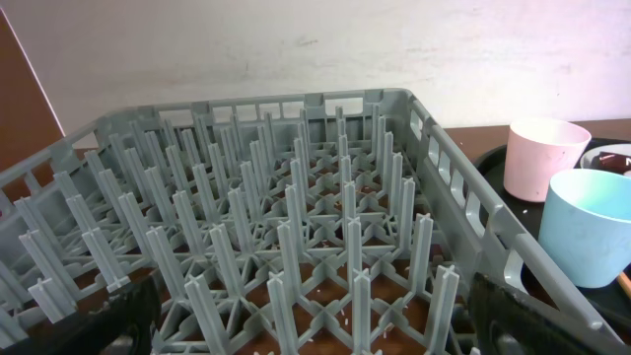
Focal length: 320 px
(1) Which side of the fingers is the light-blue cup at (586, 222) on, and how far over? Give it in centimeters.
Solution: Right 20.7 cm
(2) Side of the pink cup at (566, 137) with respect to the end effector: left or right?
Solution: Right
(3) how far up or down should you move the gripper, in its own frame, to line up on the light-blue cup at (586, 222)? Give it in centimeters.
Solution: Down 6.5 cm
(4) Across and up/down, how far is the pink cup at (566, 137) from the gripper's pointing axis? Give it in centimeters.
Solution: Right 28.9 cm and down 4.7 cm
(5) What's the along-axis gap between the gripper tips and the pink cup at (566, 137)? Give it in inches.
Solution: 11.0 in
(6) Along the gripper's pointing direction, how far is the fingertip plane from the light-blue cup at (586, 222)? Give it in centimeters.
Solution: 13.2 cm
